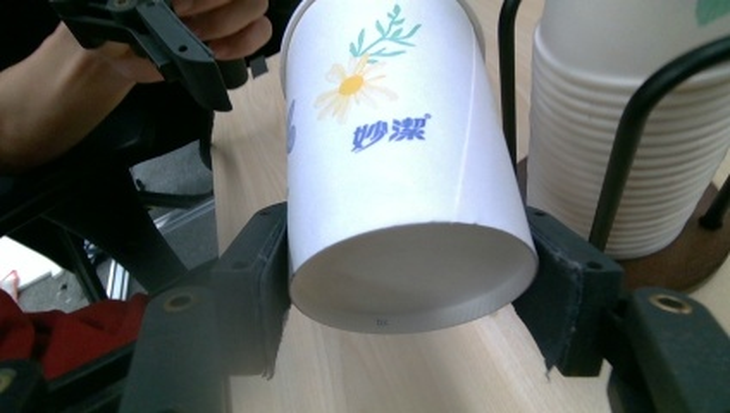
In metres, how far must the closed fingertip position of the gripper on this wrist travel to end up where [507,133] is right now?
0.106

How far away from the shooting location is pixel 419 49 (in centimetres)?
7.4

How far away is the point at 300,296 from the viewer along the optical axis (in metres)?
0.073

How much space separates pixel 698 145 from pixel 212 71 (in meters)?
0.164

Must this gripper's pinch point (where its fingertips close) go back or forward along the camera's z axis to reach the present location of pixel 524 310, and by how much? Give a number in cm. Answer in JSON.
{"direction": "back", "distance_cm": 2.7}

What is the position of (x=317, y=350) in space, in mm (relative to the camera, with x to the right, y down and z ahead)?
(-26, 82, 211)

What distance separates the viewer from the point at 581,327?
0.067m

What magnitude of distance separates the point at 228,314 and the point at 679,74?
0.386 feet

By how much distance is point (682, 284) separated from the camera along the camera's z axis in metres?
0.166

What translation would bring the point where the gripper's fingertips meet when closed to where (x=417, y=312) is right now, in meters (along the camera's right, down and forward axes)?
(0.003, 0.018, -0.026)

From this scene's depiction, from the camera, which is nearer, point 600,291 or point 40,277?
point 600,291

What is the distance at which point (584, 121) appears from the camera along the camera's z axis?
13.2cm

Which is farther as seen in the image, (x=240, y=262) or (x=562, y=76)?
(x=562, y=76)

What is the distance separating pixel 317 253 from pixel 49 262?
68.74 inches

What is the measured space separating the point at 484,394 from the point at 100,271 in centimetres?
141.6

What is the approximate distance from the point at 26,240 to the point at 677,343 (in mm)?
1356

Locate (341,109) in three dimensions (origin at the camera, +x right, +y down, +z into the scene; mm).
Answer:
(-4, -18, 69)

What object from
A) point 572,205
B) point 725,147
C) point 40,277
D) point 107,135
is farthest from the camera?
point 40,277

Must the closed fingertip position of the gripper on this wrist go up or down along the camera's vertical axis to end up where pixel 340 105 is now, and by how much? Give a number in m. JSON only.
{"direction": "up", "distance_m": 0.025}

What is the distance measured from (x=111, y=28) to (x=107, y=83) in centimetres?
19.2

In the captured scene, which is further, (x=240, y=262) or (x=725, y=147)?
(x=725, y=147)

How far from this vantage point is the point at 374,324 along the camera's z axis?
0.283ft

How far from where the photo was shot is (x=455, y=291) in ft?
0.261

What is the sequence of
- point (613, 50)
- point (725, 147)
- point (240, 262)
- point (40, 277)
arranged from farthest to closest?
point (40, 277)
point (725, 147)
point (613, 50)
point (240, 262)

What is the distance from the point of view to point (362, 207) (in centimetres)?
5.9

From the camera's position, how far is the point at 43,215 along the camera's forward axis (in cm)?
41.7

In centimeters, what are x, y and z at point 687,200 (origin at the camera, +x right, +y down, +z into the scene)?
(13.3, -0.2, 15.2)
